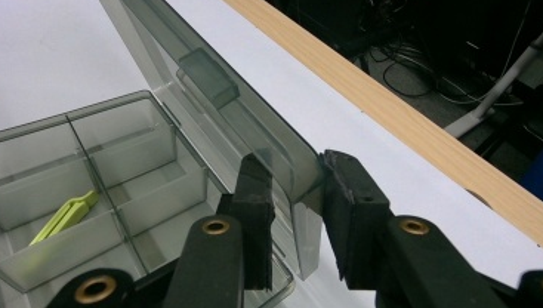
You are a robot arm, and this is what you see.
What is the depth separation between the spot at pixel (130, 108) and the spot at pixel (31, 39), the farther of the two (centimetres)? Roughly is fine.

About 8 cm

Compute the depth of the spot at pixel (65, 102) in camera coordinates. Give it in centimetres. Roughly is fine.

About 30 cm

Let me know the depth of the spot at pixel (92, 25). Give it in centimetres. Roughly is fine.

About 39 cm

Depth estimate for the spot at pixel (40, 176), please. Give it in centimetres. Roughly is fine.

About 20 cm

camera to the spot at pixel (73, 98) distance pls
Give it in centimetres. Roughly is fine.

About 31 cm

